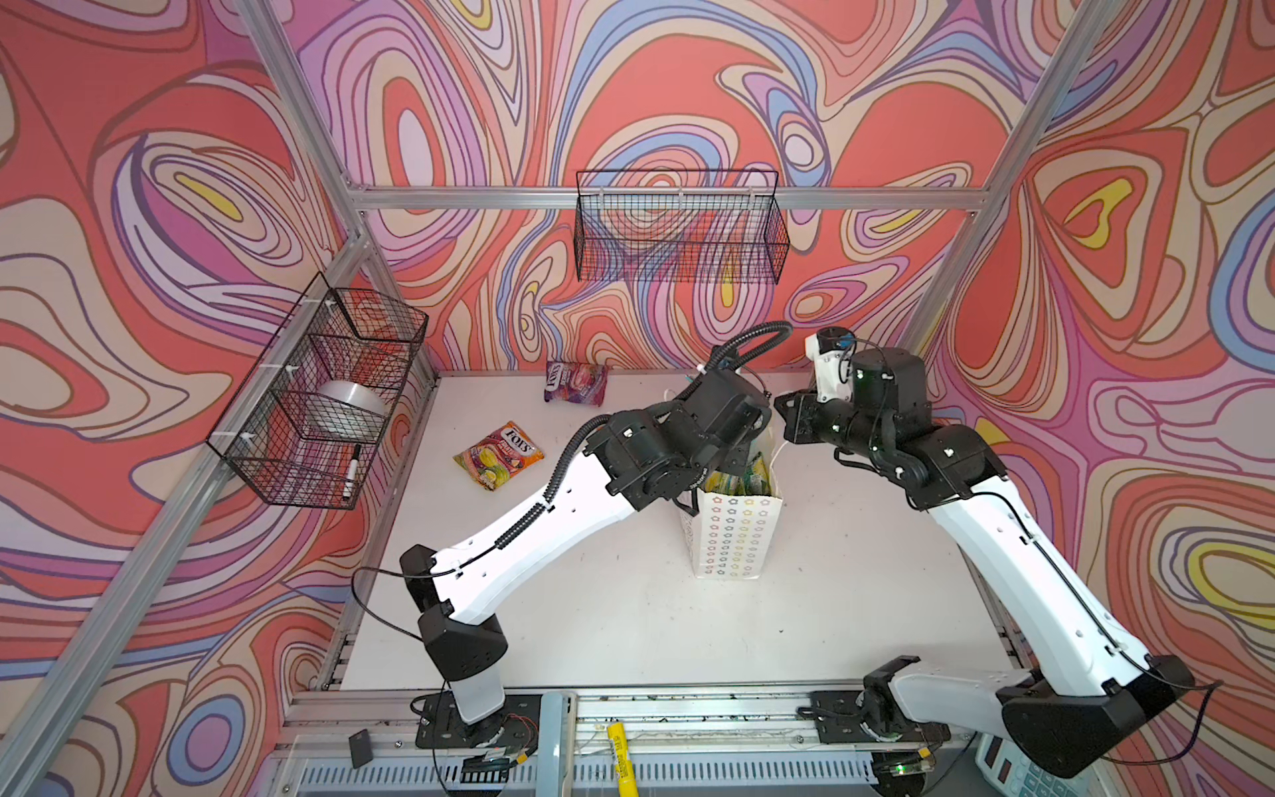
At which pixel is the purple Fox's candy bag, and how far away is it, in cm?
(590, 386), 117.5 cm
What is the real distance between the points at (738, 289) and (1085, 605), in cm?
85.7
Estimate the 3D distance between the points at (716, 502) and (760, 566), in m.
0.229
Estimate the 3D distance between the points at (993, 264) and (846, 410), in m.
0.654
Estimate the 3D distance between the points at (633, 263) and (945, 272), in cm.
67.0
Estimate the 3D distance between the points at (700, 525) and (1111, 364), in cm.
63.1
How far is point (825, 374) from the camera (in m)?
0.617
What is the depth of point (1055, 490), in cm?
78.6
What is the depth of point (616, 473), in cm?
42.6
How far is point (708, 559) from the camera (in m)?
0.841
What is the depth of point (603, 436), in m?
0.449
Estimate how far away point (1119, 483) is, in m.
0.682
